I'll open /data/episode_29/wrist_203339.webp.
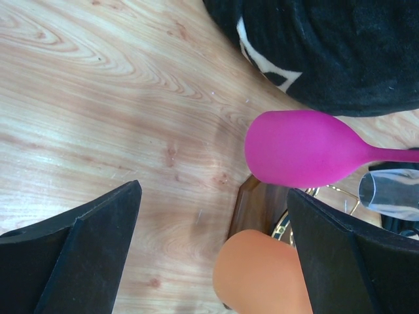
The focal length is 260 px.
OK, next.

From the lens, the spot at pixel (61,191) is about twenty-eight centimetres away.
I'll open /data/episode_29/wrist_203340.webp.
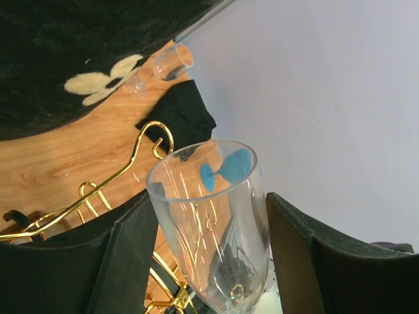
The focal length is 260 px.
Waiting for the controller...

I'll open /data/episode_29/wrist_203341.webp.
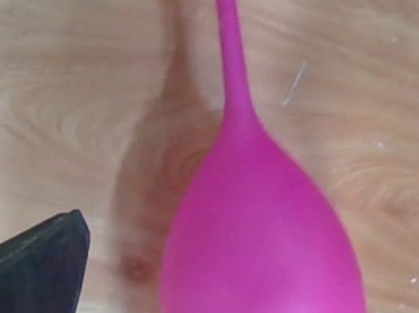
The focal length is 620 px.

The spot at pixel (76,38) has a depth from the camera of twenty-four centimetres.
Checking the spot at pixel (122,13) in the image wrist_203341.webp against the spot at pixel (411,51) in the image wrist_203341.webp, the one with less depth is the spot at pixel (122,13) in the image wrist_203341.webp.
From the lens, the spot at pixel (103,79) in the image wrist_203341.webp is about twenty-four centimetres away.
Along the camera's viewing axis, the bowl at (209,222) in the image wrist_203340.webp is eleven centimetres out.
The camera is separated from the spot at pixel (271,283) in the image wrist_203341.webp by twenty centimetres.
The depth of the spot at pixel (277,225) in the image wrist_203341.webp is twenty-one centimetres.
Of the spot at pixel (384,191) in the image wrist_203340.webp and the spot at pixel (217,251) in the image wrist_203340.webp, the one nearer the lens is the spot at pixel (217,251) in the image wrist_203340.webp.
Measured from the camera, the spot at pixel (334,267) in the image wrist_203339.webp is nine centimetres away.
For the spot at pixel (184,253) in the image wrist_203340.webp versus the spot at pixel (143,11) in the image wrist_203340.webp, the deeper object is the spot at pixel (143,11) in the image wrist_203340.webp.
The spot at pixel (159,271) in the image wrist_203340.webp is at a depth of twenty-four centimetres.
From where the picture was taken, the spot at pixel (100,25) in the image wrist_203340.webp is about twenty-one centimetres away.
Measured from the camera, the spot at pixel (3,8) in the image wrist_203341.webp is twenty-three centimetres away.
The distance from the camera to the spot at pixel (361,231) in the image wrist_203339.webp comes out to eight centimetres.
